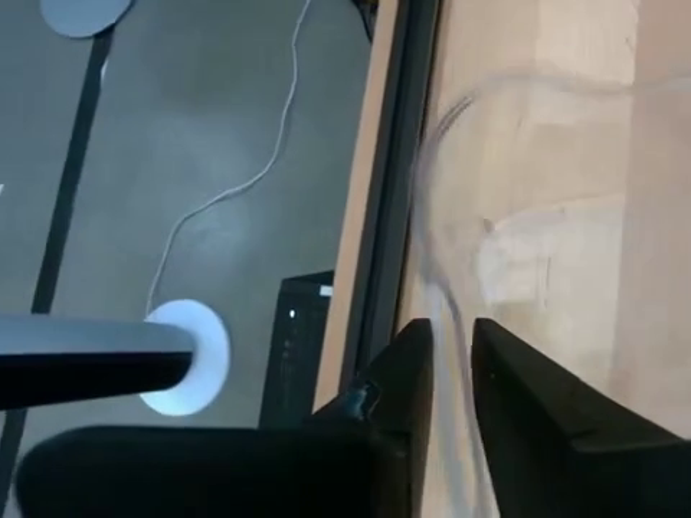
camera range to the spot at pixel [91, 268]:
121.9 centimeters
depth of the spot at pixel [218, 157]:
115.0 centimeters
depth of the spot at pixel [218, 487]:
3.7 centimeters
nearer the camera, the spot at pixel [527, 177] or the spot at pixel [341, 72]:
the spot at pixel [527, 177]
the spot at pixel [336, 49] depth:
107.9 centimeters
distance camera to the spot at pixel [337, 363]:
20.9 centimeters
